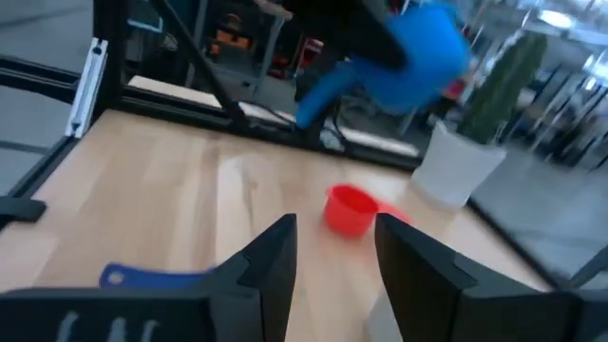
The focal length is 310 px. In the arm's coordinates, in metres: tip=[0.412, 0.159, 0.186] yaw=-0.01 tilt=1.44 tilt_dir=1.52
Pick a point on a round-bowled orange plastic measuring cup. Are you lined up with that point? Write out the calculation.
Round-bowled orange plastic measuring cup: at (351, 210)
Where the gripper would land, going straight down: below the image
Offset right in the image ≈ 0.107 m
Offset up in the image ≈ 0.278 m
Image right, in the arm's axes = (cos(yaw), sin(yaw)) = (cos(-0.01), sin(-0.01)) = (1.000, -0.010)
Image up, in the arm's axes = (-sin(yaw), cos(yaw)) = (0.010, 1.000)
Move = offset right × image right + offset up × image up = 0.107 × (1.000, -0.010) + 0.278 × (0.010, 1.000) = (0.110, 0.277) m
New position = tip + move = (0.412, 0.159) + (0.110, 0.277) = (0.522, 0.436) m
Distance to move = √(0.110² + 0.277²) = 0.298 m
Lined up (within 0.02 m)? 0.298 ≥ 0.02, so no
